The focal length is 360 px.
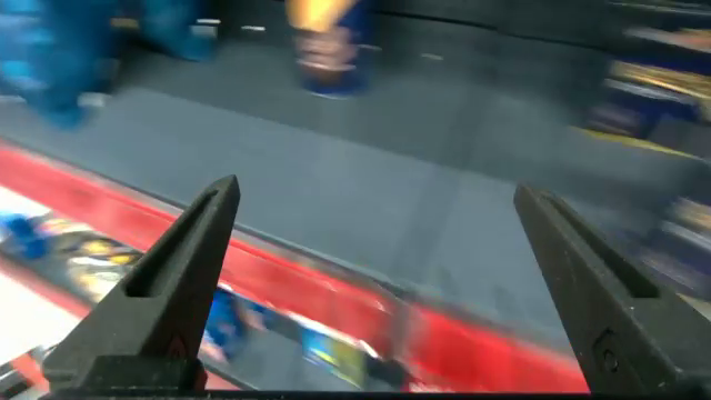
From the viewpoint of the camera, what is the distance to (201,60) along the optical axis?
0.46 m

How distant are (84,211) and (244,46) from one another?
11.27 inches

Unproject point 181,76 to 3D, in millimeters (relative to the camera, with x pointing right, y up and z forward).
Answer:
(-205, 144, 429)

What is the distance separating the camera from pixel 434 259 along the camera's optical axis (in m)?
0.24

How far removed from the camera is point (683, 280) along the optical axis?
0.24 m

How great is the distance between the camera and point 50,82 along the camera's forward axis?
33.8cm

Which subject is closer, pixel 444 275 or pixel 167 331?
pixel 167 331

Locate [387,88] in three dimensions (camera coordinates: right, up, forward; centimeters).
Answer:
(3.5, 12.3, 40.9)

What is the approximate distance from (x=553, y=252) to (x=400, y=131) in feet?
0.85

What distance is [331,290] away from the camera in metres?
0.26

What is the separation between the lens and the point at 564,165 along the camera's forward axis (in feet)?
1.04

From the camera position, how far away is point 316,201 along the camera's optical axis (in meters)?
0.28

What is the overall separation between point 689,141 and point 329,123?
13.46 inches

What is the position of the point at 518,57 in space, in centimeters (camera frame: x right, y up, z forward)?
(18.3, 15.8, 40.9)

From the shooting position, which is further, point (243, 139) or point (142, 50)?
point (142, 50)

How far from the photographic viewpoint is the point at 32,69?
334 mm

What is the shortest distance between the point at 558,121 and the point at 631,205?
117mm

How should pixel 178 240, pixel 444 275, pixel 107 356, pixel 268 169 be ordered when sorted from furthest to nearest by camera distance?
pixel 268 169
pixel 444 275
pixel 178 240
pixel 107 356

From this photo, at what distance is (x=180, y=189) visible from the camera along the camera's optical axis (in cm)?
29.0

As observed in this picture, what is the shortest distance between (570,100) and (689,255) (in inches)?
7.98

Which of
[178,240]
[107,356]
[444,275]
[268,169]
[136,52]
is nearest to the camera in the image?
[107,356]

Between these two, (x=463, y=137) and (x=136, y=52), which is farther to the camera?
(x=136, y=52)

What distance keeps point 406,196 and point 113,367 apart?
0.787ft
